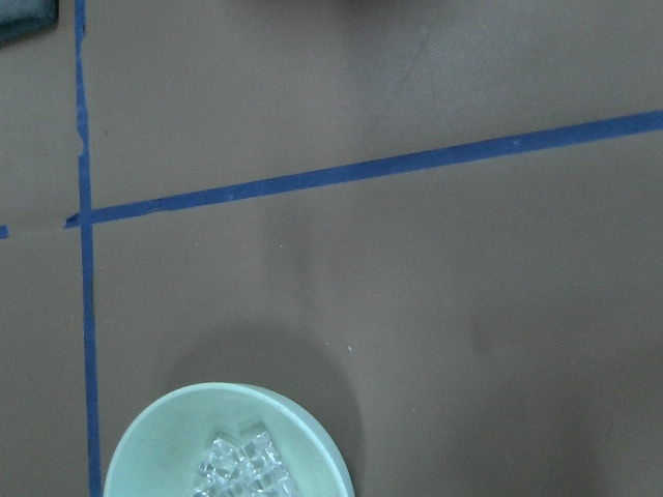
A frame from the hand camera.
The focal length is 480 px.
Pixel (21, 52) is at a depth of 0.37 meters.
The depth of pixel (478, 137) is 0.27 meters.
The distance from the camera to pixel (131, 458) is 0.27 meters.
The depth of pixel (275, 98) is 0.30 meters.
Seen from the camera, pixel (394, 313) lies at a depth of 0.27 meters.
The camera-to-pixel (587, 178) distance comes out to 0.25 meters.
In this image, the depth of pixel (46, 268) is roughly 0.34 meters.
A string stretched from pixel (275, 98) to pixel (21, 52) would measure 0.22 meters.
